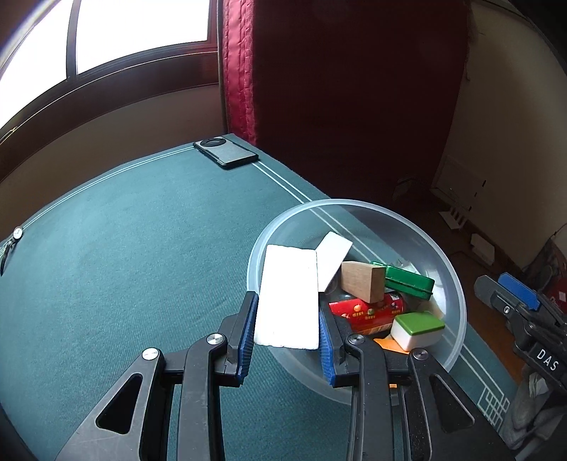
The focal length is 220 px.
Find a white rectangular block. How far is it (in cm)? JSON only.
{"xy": [289, 298], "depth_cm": 10.4}
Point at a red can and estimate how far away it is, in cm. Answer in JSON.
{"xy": [369, 312], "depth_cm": 15.7}
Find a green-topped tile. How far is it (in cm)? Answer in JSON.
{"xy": [418, 328], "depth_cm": 13.4}
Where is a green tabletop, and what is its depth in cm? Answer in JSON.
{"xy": [142, 266], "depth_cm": 20.4}
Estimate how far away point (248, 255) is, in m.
0.232
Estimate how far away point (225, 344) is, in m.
0.076
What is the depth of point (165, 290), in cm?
18.9
